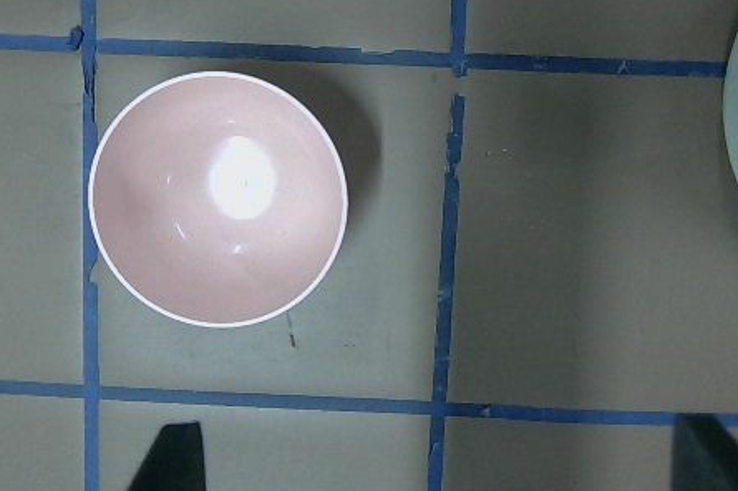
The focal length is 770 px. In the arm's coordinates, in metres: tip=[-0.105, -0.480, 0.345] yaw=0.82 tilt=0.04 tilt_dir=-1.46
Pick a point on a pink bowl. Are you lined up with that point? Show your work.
Pink bowl: pixel (219, 179)
Spot straight below the gripper: (404, 181)
Offset right in the picture ≈ -0.122 m
Offset up in the picture ≈ 0.003 m
Picture right, in the arm's axes = (cos(yaw), sin(yaw)) = (cos(0.82), sin(0.82)) = (0.682, 0.731)
Picture up, in the arm's axes = (-sin(yaw), cos(yaw)) = (-0.731, 0.682)
Move = offset right · picture right + offset up · picture up = -0.122 · (0.682, 0.731) + 0.003 · (-0.731, 0.682) = (-0.085, -0.087) m
Goal = tip + move = (-0.105, -0.480) + (-0.085, -0.087) = (-0.190, -0.567) m
Distance to move = √((-0.085)² + (-0.087)²) = 0.122 m
Lined up (within 0.02 m)? 0.122 ≥ 0.02, so no
